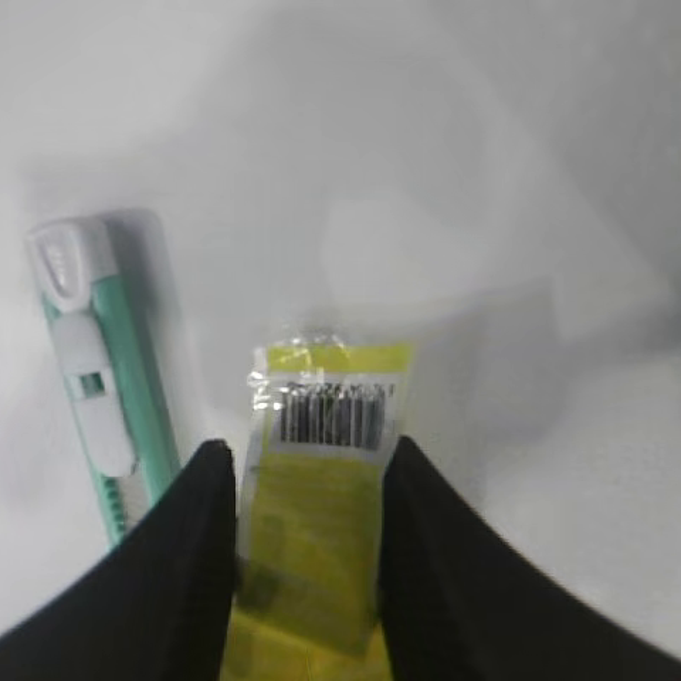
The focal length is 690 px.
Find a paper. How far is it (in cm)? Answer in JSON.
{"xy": [319, 490], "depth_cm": 10.7}
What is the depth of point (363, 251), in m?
0.137
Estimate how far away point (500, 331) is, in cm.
13.6
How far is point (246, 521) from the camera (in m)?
0.108
